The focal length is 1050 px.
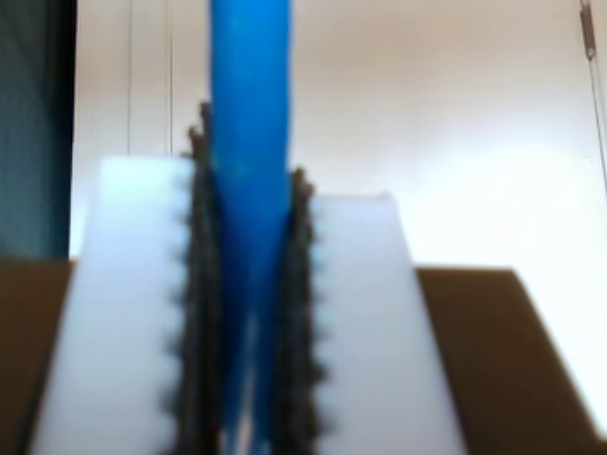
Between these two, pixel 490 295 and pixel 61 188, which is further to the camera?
pixel 61 188

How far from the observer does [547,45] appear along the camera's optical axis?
1.909 meters

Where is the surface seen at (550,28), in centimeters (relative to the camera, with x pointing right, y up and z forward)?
(44.7, 36.1, 191.9)

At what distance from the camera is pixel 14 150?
1548 mm

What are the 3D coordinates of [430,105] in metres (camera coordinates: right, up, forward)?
(0.226, 0.217, 1.880)

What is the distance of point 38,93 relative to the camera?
5.620 ft

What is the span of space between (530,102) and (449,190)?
0.725 feet

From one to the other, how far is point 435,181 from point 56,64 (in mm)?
702

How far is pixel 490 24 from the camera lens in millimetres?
1926

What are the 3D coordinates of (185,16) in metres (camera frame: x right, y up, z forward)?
(-0.221, 0.396, 1.965)

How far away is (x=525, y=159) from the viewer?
6.039 feet

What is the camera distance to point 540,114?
1866 millimetres

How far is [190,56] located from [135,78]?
0.361ft

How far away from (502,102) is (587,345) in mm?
451

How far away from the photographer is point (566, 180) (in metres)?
1.825

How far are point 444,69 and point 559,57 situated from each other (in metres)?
0.206

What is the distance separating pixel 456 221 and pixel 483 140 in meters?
0.159

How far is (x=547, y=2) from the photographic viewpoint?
1.936 m

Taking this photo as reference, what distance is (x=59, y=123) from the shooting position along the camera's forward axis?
1.857 meters

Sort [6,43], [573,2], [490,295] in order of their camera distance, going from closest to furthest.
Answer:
[490,295]
[6,43]
[573,2]

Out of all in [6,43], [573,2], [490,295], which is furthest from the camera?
[573,2]

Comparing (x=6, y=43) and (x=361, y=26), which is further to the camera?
(x=361, y=26)

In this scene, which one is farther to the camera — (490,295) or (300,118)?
(300,118)
